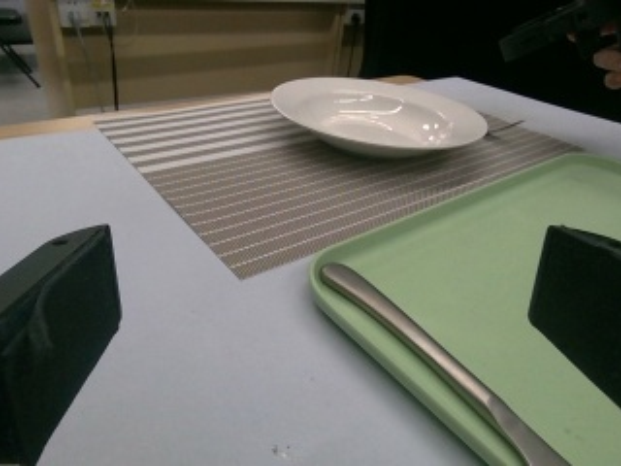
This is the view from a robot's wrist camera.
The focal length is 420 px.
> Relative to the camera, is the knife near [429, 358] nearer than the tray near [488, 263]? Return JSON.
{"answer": true}
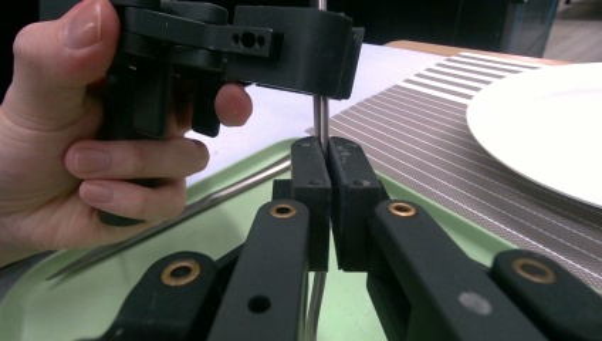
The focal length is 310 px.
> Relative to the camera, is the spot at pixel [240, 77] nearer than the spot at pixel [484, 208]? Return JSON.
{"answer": true}
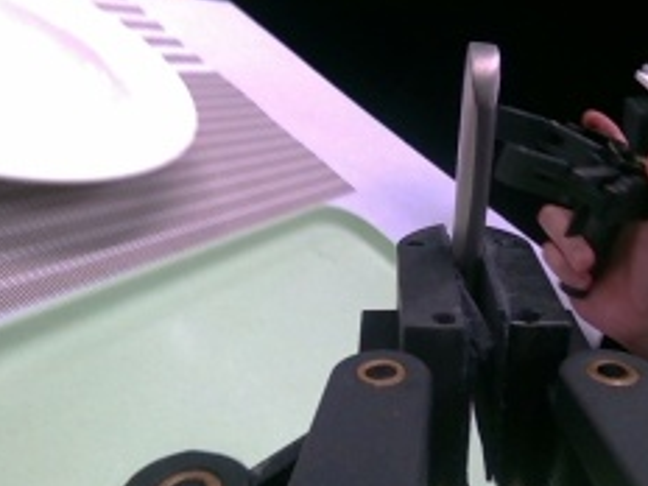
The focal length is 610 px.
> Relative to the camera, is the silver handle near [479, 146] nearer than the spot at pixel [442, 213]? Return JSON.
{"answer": true}
